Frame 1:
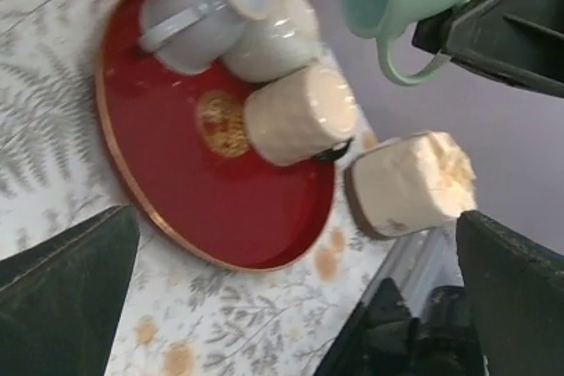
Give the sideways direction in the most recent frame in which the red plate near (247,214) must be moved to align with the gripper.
Right
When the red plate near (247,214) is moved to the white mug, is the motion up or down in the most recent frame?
Up
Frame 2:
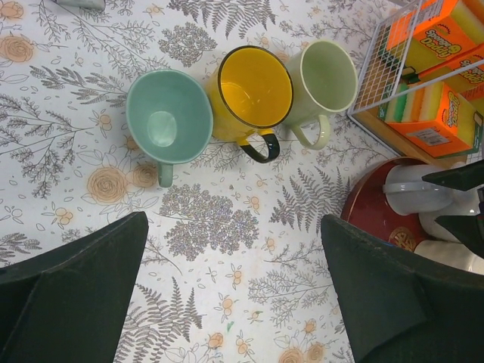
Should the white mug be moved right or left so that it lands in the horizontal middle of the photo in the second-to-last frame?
Right
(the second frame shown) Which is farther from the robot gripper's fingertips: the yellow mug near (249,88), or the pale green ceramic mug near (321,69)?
The pale green ceramic mug
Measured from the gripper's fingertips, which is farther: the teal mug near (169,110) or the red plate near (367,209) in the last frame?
The red plate
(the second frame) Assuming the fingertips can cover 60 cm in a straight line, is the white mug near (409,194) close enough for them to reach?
Yes
